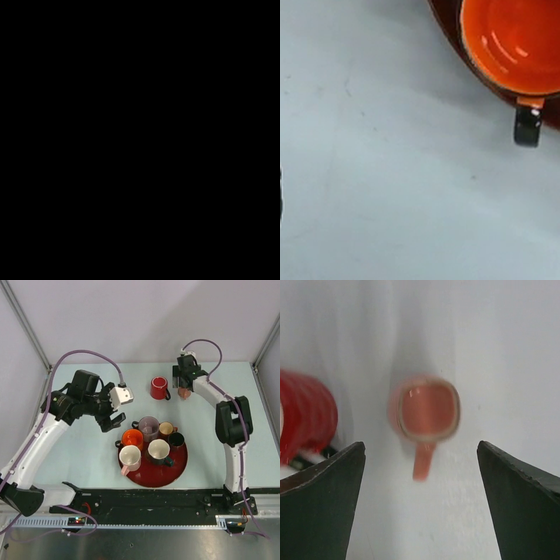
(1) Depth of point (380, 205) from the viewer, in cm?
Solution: 43.8 centimetres
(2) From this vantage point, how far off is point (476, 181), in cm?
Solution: 41.4 centimetres
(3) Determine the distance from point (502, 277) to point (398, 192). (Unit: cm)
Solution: 10.2 centimetres
